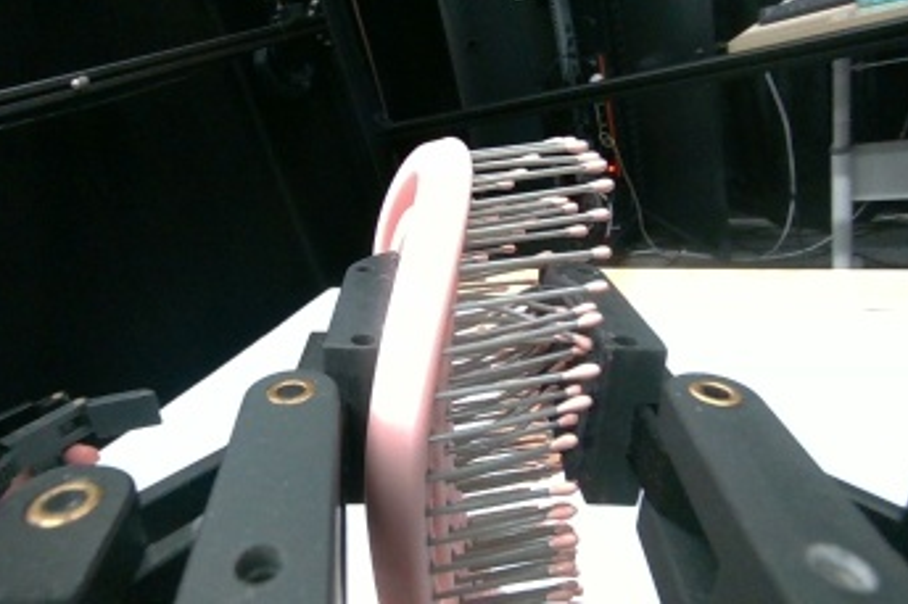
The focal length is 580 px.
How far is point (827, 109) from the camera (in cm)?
142.2
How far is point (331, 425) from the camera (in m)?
0.067
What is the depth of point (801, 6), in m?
1.197
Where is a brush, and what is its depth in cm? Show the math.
Pixel: (468, 494)
Endpoints: (378, 366), (597, 375)
Apparent size = sqrt((597 - 378)^2 + (375 - 366)^2) = 219 px
Physical size ≈ 3.2 cm
Depth = focal length * physical size / apparent size = 580 * 3.2 / 219 = 8.5 cm
